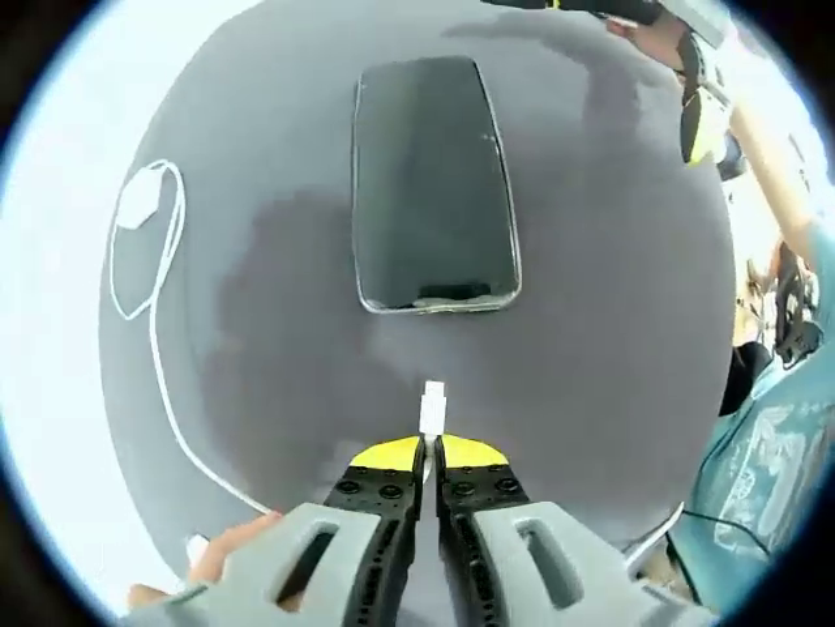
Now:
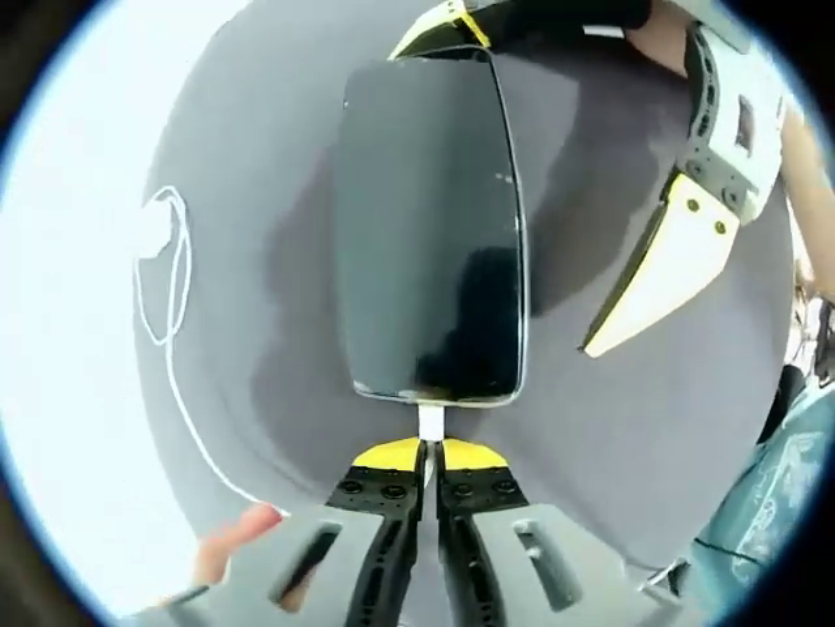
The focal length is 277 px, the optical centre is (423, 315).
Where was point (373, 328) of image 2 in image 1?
[384, 250]
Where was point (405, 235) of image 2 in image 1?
[413, 177]
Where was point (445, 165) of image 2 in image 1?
[444, 131]
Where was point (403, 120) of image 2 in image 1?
[410, 101]
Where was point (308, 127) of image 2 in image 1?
[322, 104]
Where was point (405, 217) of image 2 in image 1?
[413, 164]
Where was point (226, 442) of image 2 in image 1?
[199, 418]
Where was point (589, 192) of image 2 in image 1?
[549, 156]
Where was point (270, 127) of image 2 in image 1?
[283, 104]
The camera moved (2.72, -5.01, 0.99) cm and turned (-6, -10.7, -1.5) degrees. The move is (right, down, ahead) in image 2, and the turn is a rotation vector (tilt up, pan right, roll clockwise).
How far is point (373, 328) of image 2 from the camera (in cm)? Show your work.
Same point in image 1: (384, 250)
Lens distortion: small
Without the rotation = (384, 250) rotated by (6, 10.7, 1.5) degrees = (438, 219)
Shift in y = 219 - 328 = -109 px
Pixels from centre = 219 - 315 = -96 px
Depth = (focal length · move down - pixels from centre · move ahead) / shift = (277 · (-5.01) - (-96) · 0.99) / (-109) = (-1387.77 - (-95.04)) / (-109) = -1292.73 / (-109) = 11.9 cm
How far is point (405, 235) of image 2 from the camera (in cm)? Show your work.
Same point in image 1: (413, 177)
Lens distortion: too large to triangulate
Depth by eye ≈ 10.8 cm
